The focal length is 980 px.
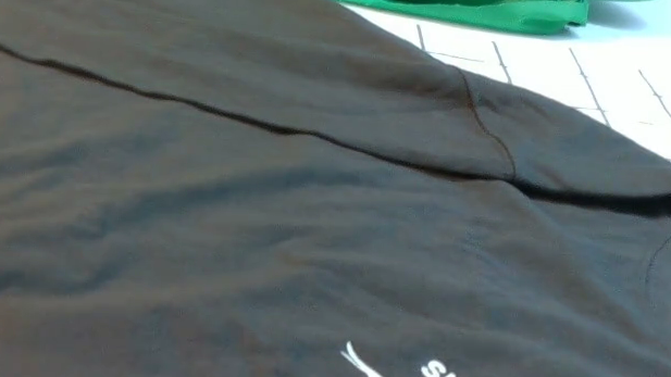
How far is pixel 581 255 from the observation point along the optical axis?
44.2 centimetres

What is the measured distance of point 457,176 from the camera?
0.477m

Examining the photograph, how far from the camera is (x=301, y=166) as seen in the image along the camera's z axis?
1.465 feet

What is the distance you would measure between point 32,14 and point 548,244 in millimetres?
286

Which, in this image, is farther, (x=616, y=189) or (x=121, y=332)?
(x=616, y=189)

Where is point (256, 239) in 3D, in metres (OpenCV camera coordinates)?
(-0.032, 0.021, 0.395)

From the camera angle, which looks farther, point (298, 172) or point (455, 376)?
point (298, 172)

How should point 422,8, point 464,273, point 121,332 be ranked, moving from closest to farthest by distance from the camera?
1. point 121,332
2. point 464,273
3. point 422,8

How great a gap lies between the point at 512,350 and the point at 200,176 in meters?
0.147

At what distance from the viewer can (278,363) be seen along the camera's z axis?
1.118ft

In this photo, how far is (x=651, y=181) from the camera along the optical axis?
19.15 inches

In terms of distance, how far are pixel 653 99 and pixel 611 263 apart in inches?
7.52

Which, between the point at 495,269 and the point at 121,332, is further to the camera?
the point at 495,269

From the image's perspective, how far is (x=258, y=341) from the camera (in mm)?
346

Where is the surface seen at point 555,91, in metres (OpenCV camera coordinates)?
(0.123, -0.054, 0.584)

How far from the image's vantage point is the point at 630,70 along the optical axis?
63.6 centimetres

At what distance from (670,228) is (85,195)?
0.885ft

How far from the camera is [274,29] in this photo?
54.7 centimetres

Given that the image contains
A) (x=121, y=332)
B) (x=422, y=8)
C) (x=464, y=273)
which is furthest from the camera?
(x=422, y=8)

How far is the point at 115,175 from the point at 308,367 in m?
0.127

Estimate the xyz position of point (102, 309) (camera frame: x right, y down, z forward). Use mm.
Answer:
(-82, 43, 340)

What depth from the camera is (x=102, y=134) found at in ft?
1.420

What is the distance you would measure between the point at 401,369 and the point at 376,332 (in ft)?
0.063
